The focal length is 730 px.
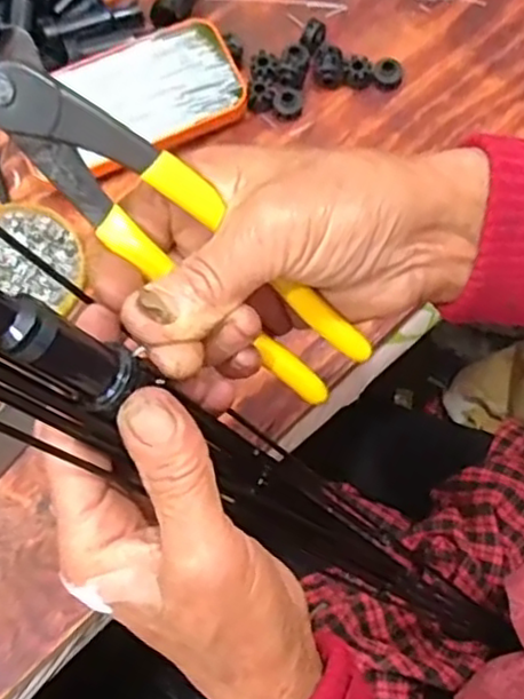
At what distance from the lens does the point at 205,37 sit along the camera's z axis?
20.41 inches

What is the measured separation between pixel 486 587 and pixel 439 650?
59 mm

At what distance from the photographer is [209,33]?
51.9 cm

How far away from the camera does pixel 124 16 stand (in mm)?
543

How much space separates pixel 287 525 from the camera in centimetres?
57.1

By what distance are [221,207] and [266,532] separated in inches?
14.12

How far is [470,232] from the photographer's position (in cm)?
27.1

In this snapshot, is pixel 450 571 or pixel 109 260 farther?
pixel 450 571

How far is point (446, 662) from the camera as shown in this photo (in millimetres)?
483

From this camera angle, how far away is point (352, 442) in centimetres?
68.3

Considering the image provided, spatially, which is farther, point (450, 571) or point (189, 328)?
point (450, 571)

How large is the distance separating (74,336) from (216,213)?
0.229 feet

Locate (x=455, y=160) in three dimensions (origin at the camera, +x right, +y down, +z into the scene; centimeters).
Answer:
(7.0, -6.5, 26.8)

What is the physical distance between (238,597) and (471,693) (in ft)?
0.947

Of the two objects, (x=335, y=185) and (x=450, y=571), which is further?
(x=450, y=571)

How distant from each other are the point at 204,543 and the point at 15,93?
153 mm

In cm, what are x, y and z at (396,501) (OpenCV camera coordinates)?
(12.6, 14.3, 65.9)

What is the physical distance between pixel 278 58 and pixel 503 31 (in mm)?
157

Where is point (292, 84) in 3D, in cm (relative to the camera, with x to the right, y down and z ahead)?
(2.3, -17.0, 51.1)

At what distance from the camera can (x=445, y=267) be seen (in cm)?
27.6

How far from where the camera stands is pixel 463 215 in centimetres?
26.8
